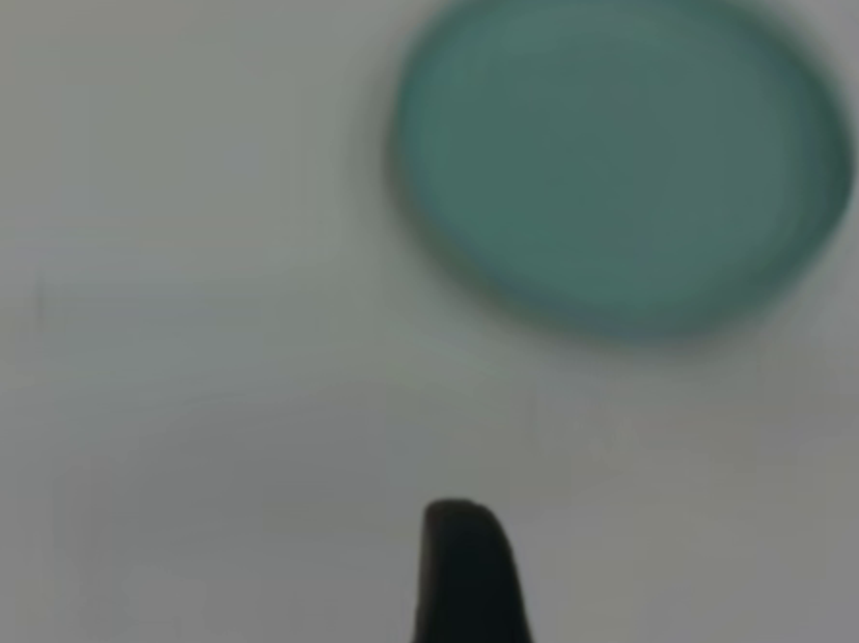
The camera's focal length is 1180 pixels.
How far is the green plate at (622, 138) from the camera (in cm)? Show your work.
True size ~ 19.8 cm
Opposite edges: (398, 87), (842, 213)
Size in the image = sqrt((842 - 398)**2 + (213 - 87)**2) = 462 px
Depth = focal length * true size / size in the image = 1180 * 19.8 / 462 = 50.6 cm
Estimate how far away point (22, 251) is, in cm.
51.1
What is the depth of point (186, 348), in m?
0.488
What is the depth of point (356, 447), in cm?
46.5
